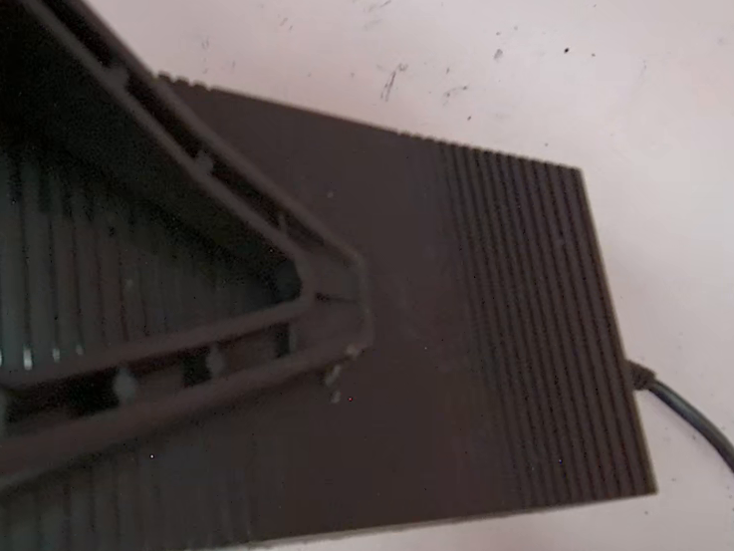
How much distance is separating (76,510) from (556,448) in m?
0.088

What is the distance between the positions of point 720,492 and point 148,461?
239mm

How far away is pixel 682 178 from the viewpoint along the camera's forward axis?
0.326m

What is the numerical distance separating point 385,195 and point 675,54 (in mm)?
280

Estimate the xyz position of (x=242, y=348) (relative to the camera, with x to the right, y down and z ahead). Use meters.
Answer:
(-0.017, 0.009, 0.087)

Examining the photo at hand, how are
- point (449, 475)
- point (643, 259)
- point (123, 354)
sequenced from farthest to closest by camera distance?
point (643, 259), point (449, 475), point (123, 354)

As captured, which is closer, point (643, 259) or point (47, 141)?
point (47, 141)

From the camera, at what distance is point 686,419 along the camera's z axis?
27.1cm

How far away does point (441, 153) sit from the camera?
5.44 inches

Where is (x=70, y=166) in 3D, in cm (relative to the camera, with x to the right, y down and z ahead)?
(-3.9, -1.3, 8.4)

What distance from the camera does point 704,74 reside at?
0.357 m

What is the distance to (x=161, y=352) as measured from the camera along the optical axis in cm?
7.3

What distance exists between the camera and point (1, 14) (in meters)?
0.070

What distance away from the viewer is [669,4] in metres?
0.376

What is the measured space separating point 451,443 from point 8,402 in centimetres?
7.6

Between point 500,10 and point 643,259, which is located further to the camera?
point 500,10

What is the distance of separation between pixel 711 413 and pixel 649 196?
0.291 ft

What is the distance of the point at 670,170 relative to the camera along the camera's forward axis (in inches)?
12.88

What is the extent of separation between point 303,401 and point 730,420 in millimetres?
225

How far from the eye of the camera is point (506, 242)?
0.140 m

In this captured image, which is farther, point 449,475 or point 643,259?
point 643,259

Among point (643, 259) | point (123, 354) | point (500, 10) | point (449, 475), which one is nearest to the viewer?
point (123, 354)

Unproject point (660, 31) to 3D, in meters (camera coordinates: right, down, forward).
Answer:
(0.126, -0.099, 0.367)
